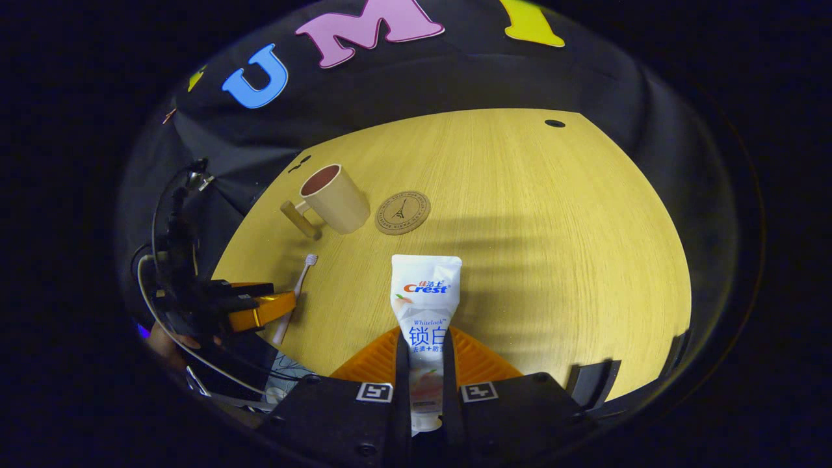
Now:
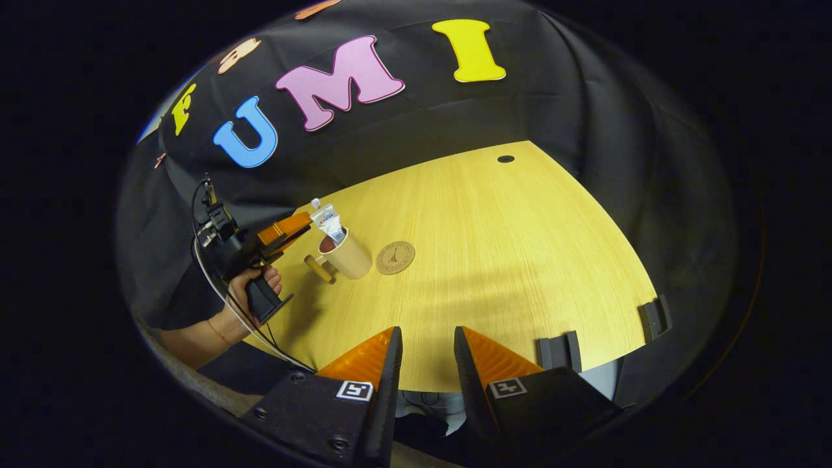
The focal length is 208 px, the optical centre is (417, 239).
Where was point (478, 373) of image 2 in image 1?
on the gripper
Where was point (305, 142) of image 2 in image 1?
[318, 79]
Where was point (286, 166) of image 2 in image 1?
[294, 104]
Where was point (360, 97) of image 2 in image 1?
[389, 36]
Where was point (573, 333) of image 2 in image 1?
[618, 362]
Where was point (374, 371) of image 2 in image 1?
on the gripper
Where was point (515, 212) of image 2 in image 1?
[568, 181]
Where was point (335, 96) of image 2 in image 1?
[360, 35]
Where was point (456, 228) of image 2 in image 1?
[490, 186]
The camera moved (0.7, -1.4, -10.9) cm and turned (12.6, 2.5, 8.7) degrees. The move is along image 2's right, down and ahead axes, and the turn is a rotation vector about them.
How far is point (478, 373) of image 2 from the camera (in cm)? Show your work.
Same point in image 1: it moves with the camera, so can't triangulate
Estimated depth ≈ 8.0 cm
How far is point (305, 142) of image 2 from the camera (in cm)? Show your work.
Same point in image 1: (318, 79)
Lens distortion: too large to triangulate
Estimated depth ≈ 59.8 cm
